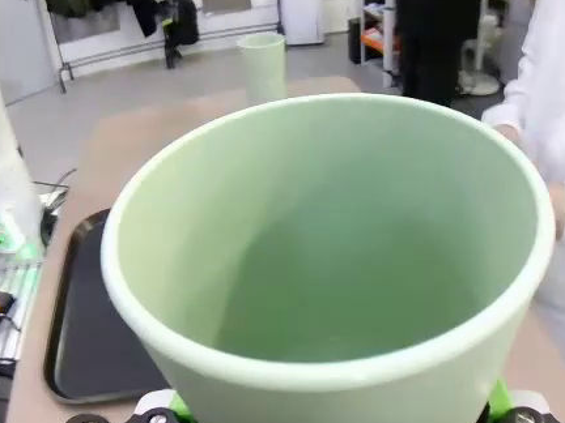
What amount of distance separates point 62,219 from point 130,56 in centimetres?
372.3

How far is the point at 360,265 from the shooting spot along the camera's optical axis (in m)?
0.14

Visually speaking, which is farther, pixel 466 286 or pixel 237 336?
pixel 237 336

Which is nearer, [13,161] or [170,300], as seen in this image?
[170,300]

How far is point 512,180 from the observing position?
0.09 meters

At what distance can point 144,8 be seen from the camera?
11.729ft

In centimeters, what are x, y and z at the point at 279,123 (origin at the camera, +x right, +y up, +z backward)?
(-0.1, 2.2, -11.6)

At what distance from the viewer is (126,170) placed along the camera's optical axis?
0.82m

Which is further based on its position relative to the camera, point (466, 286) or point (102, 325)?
point (102, 325)

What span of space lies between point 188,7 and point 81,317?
365.4 centimetres

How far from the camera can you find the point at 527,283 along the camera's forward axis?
2.42 inches

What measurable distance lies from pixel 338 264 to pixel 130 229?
0.07m

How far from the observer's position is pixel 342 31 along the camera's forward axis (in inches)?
167.61

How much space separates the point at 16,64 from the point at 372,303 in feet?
14.87

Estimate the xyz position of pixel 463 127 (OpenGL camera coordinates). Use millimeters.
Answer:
(40, 19, -98)

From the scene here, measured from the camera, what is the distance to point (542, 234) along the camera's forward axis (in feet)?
0.23

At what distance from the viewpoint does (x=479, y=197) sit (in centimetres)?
9.9

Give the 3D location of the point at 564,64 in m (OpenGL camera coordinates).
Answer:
(0.379, 0.204, -0.546)

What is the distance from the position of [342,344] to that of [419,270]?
0.142 ft

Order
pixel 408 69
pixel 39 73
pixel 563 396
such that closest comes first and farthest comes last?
pixel 563 396
pixel 408 69
pixel 39 73

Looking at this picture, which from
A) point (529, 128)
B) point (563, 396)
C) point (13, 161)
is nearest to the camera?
point (563, 396)

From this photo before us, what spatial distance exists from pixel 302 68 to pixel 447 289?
141.10 inches

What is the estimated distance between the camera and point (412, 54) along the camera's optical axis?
232.2 centimetres
